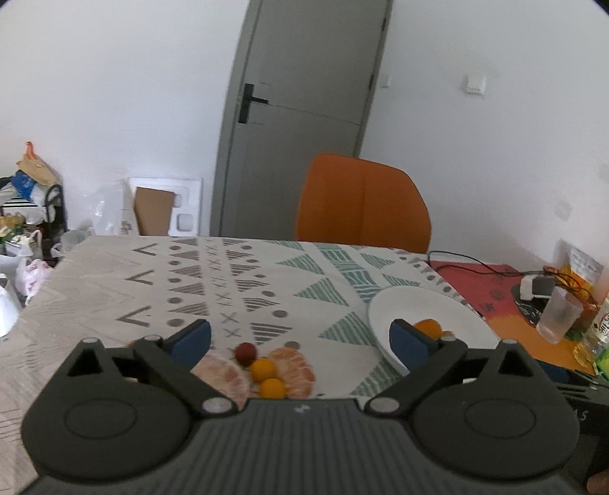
Depth reading at the white plate at (450, 309)? In cm, please. A rough figure will do.
39 cm
Find the distance between the surface at (426, 31) and the camera. In cm, please. A rough figure will do.
110 cm
Given the red berry at (244, 352) and the patterned tablecloth at (243, 282), return the one closer to the camera.
The red berry
What's the depth of the surface at (127, 138) in this frame? In cm, please. A rough figure will do.
130 cm
Please compute the straight-line distance between the red berry at (244, 352) and the patterned tablecloth at (243, 282). In cm, please. A rough figure will do.
14 cm
Let me know the depth of the surface at (319, 265). In cm, please. A rough figure will do.
48 cm
If I'm looking through this camera, how far away is the surface at (302, 371)? In cm, please. A rough figure will do.
26 cm
